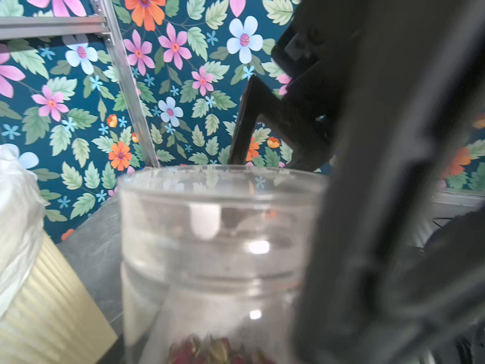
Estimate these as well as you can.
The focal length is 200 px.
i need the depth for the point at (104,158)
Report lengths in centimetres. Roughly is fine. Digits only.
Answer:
57
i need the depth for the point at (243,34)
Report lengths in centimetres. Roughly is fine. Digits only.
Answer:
48
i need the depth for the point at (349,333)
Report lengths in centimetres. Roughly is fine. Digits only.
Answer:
4
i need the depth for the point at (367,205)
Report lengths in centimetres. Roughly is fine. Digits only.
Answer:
4
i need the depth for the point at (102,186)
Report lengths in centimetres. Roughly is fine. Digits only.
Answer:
58
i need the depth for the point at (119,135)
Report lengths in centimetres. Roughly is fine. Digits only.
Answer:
61
